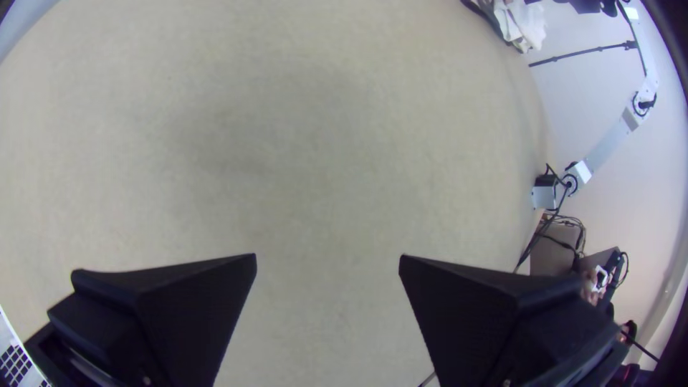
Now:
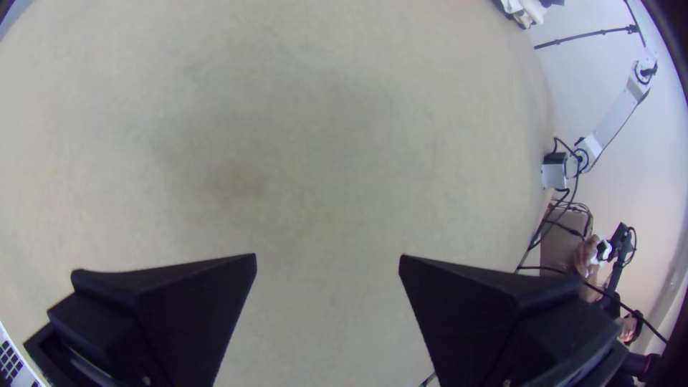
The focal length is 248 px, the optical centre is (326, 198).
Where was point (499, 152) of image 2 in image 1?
[490, 181]
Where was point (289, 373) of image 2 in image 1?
[304, 377]
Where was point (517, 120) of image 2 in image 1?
[510, 148]
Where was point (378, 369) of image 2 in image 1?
[378, 373]
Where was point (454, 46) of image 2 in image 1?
[454, 83]
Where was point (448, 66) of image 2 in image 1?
[447, 105]
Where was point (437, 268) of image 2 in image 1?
on the gripper
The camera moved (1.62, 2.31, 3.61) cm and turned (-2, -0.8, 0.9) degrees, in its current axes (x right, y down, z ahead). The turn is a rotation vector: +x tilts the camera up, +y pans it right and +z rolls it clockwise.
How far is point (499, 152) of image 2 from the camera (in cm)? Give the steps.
Same point in image 1: (490, 181)
Lens distortion: too large to triangulate
Depth ≈ 29.0 cm
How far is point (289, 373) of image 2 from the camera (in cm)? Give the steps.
Same point in image 1: (304, 377)
Lens distortion: too large to triangulate
Depth ≈ 19.0 cm
